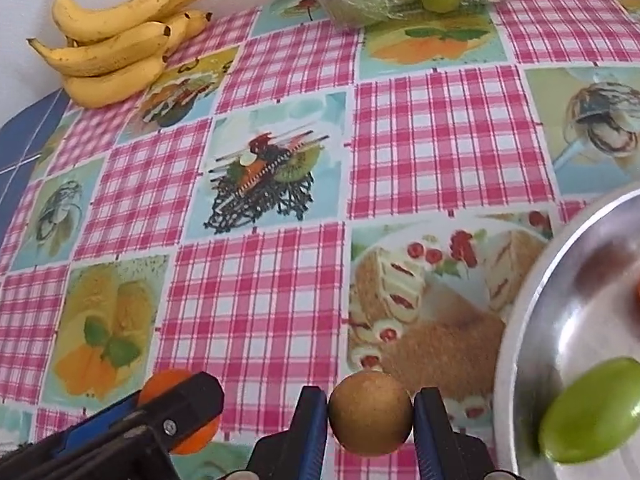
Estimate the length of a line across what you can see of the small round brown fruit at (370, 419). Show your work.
Physical size ≈ 2.5 cm
Opposite edges: (370, 370), (370, 456)
Size in the image = 456 − 370 = 86 px
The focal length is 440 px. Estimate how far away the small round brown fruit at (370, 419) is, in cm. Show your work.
Depth = focal length × physical size / size in the image = 440 × 2.5 / 86 = 12.8 cm
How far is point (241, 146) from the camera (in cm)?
31.6
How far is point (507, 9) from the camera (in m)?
0.324
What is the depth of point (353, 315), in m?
0.234
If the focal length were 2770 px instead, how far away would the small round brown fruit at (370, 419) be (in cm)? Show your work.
Depth = focal length × physical size / size in the image = 2770 × 2.5 / 86 = 80.5 cm
